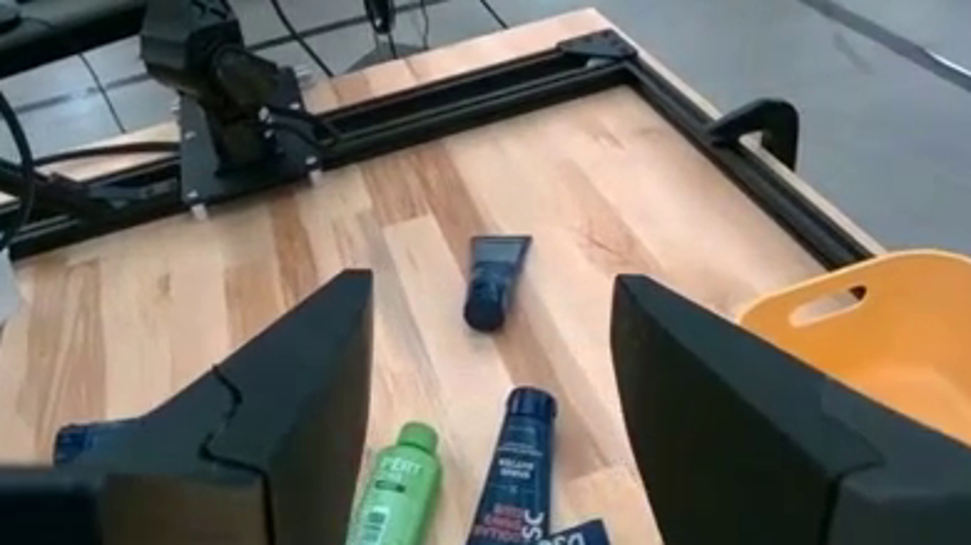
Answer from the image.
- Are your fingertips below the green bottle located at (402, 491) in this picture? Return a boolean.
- False
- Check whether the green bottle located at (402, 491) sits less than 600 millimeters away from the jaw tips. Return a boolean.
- True
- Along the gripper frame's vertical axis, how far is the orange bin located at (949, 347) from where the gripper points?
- Down by 190 millimeters
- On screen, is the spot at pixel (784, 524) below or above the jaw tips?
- Below
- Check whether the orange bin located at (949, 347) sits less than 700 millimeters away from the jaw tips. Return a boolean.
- True
